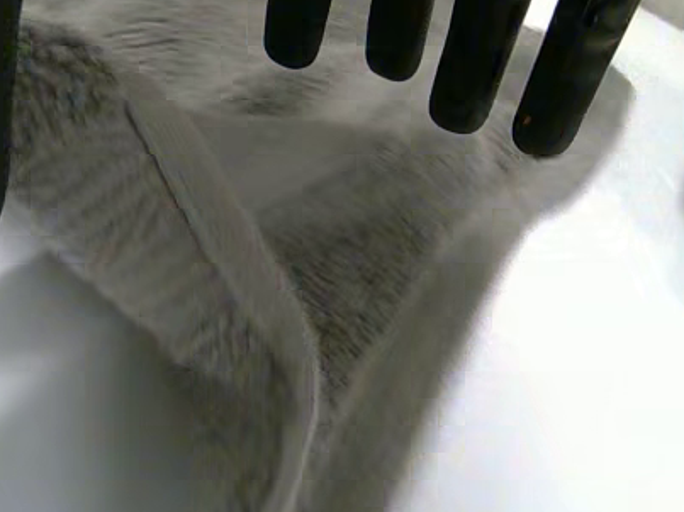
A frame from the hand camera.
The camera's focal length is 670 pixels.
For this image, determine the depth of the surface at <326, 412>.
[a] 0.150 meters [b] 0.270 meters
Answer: a
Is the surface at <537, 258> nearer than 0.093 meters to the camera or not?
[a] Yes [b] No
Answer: b
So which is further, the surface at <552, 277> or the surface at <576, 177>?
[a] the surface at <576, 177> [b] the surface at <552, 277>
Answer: a
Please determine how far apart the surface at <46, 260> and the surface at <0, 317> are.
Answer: 0.018 meters
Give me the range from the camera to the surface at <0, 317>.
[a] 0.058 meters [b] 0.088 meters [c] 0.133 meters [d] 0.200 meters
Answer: c
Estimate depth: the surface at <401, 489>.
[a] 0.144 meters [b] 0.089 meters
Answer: a
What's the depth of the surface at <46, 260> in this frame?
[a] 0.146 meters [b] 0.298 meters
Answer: a
